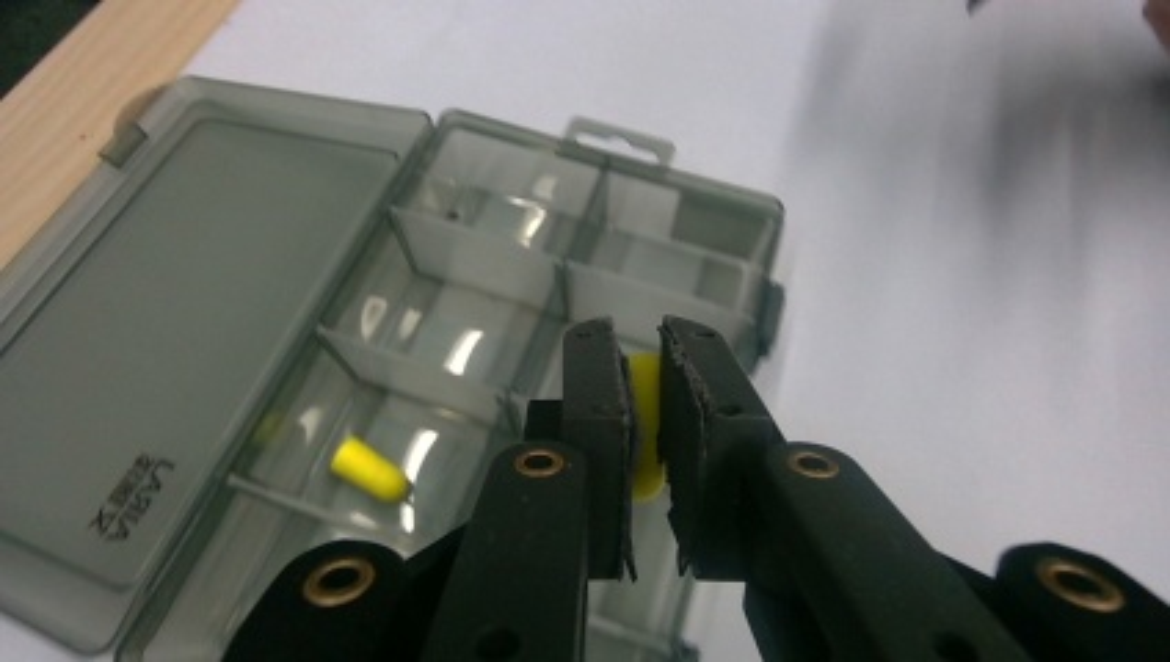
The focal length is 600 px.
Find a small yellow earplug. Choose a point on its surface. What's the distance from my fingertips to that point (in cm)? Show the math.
Where the fingertips would meet: at (636, 371), depth ≈ 11.4 cm
Small yellow earplug: at (360, 464), depth ≈ 19.6 cm
Forward = object depth − fingertip depth = 19.6 − 11.4 = 8.2 cm
Right of the fingertips ≈ -8.3 cm
Down from the fingertips ≈ 3.6 cm
Total distance = √(forward² + right² + down²) = √(8.2² + (-8.3)² + 3.6²) = 12.2 cm
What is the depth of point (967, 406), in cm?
22.3
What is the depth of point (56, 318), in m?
0.227
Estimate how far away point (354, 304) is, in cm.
20.5
